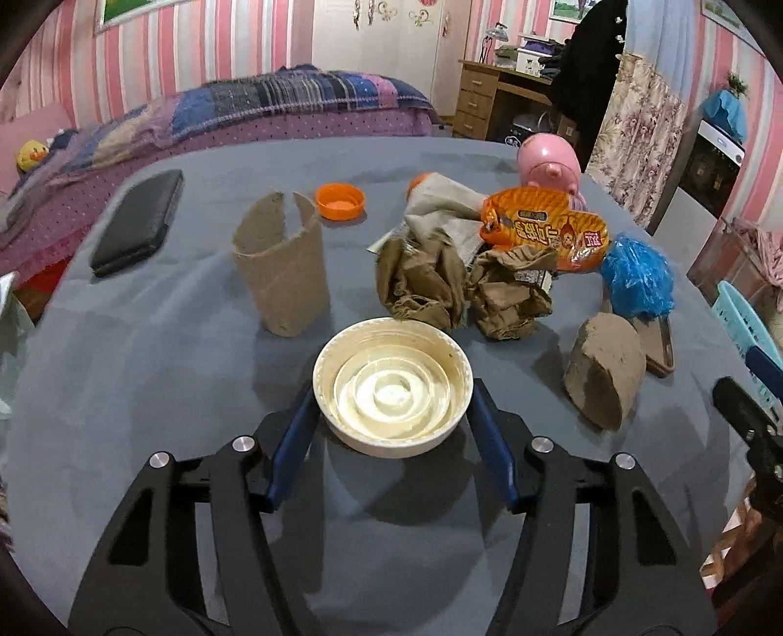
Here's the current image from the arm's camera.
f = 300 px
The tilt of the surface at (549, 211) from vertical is 25 deg.
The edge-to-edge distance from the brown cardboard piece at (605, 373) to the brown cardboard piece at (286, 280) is 12.8 centimetres.
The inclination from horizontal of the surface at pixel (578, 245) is 30 deg.
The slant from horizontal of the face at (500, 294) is 24 deg.
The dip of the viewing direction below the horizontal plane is 50 deg.
